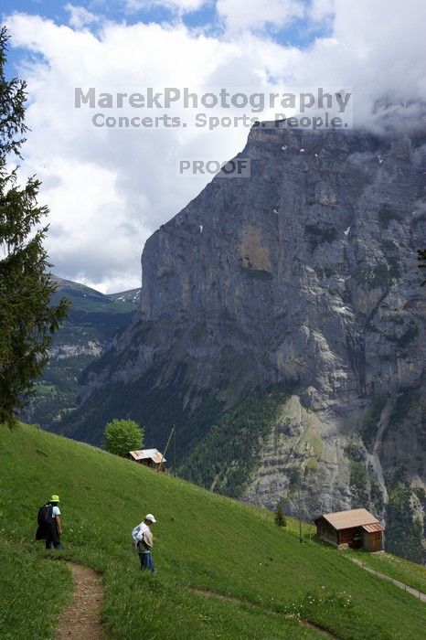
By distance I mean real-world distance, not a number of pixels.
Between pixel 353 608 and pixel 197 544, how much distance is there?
1431 cm

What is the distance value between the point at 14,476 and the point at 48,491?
226cm

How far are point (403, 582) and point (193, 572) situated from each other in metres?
43.5

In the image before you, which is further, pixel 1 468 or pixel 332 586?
pixel 332 586

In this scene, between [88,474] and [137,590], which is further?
[88,474]

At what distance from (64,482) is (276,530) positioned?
25.7m

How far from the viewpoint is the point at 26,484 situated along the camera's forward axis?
1168 inches

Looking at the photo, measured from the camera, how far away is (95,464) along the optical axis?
41.8m

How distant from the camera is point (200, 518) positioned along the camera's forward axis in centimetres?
4122

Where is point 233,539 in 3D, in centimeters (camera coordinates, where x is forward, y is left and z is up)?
(3925, -161, -1721)

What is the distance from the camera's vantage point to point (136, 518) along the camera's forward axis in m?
33.5

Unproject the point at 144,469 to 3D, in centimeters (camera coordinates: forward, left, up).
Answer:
(5159, 701, -1538)

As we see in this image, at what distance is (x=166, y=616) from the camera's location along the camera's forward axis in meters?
11.9

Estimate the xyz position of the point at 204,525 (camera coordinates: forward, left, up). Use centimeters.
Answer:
(3988, 69, -1632)

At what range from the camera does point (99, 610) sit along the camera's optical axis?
12.4m

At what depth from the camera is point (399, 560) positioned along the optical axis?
79.6m

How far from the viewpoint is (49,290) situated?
1702 centimetres

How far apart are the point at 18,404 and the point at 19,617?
343 inches

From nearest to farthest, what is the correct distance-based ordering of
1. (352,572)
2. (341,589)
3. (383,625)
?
(383,625) → (341,589) → (352,572)

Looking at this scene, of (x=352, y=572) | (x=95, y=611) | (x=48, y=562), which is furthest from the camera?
(x=352, y=572)

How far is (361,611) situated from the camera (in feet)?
72.9

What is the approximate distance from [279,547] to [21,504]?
26102 millimetres

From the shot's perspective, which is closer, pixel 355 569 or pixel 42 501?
pixel 42 501
